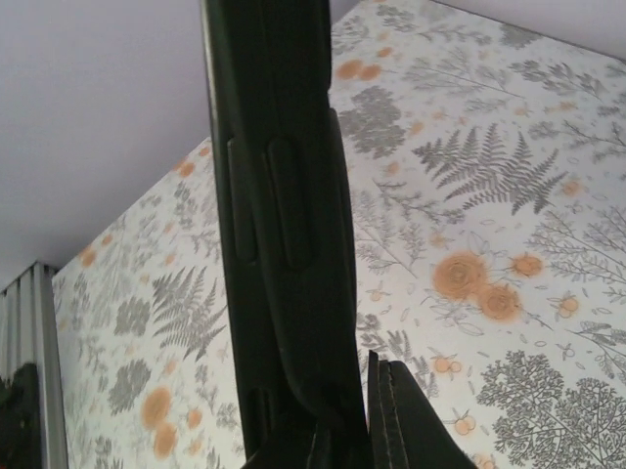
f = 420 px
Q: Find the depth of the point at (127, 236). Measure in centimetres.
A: around 65.2 centimetres
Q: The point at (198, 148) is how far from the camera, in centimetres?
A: around 68.4 centimetres
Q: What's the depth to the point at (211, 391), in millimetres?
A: around 429 millimetres
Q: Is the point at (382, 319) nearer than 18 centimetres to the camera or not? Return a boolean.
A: false
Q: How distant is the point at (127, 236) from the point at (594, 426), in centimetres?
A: around 61.8 centimetres
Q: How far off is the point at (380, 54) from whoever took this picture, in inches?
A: around 22.6 inches
